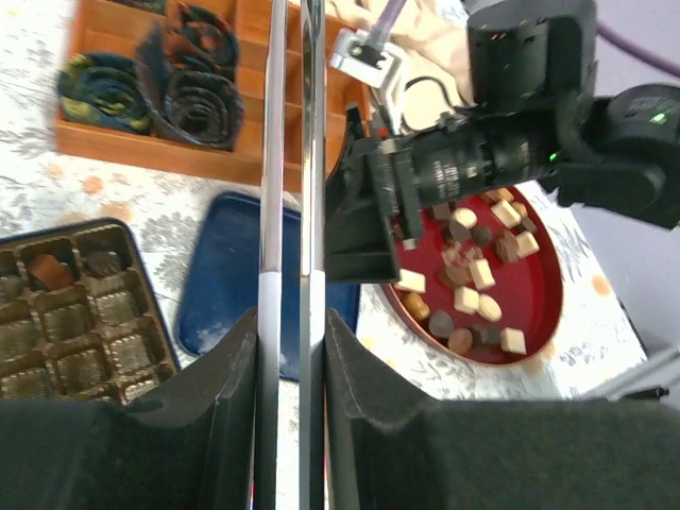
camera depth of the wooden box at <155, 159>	460 millimetres
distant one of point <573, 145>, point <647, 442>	Point <573, 145>
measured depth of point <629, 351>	711 millimetres
